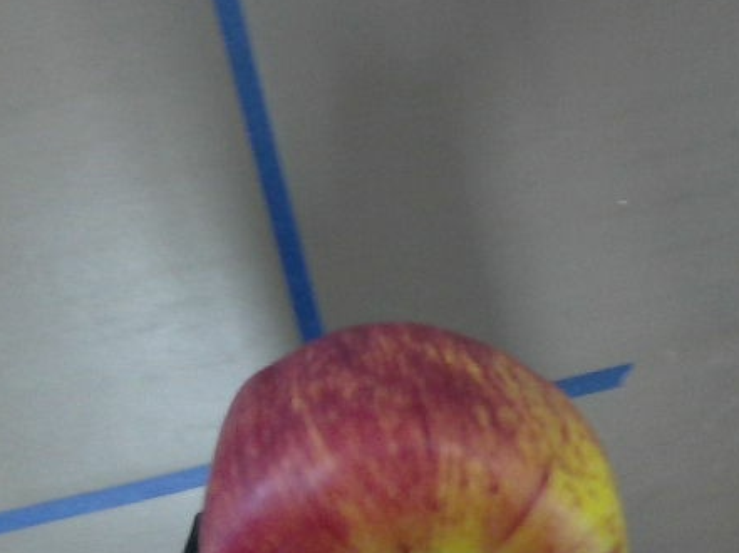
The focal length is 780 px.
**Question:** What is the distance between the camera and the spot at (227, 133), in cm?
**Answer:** 30.6 centimeters.

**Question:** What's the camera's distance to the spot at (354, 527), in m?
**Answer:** 0.111 meters.

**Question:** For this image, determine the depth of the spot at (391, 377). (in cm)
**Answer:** 12.4 centimeters.

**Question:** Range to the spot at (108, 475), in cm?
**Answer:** 34.3 centimeters.

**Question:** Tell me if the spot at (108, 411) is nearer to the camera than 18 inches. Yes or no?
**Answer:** Yes.

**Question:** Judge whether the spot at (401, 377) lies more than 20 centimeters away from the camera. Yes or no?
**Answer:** No.

